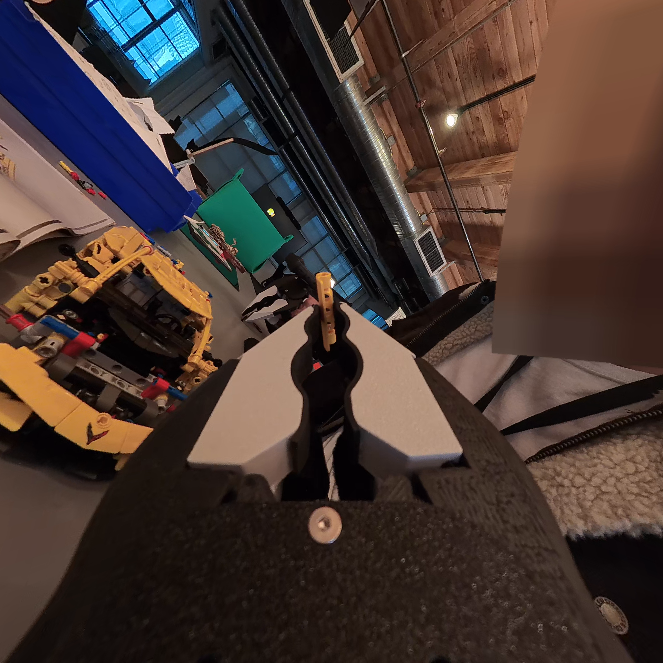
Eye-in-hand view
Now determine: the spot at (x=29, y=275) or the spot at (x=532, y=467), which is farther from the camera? The spot at (x=532, y=467)
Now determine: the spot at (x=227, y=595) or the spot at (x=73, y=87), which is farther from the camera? The spot at (x=73, y=87)
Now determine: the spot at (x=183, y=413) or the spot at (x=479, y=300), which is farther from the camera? The spot at (x=479, y=300)
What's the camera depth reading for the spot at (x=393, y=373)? Roughly 89 millimeters
